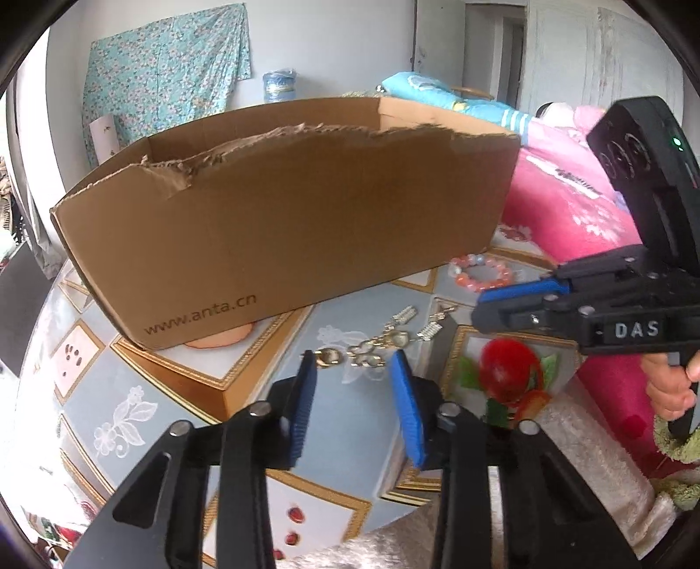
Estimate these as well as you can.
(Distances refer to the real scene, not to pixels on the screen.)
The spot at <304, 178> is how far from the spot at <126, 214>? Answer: 87 millimetres.
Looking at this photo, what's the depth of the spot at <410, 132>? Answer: 119 millimetres.
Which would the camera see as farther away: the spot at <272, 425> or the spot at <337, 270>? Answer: The spot at <337, 270>.
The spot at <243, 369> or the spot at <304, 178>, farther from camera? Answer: The spot at <243, 369>.
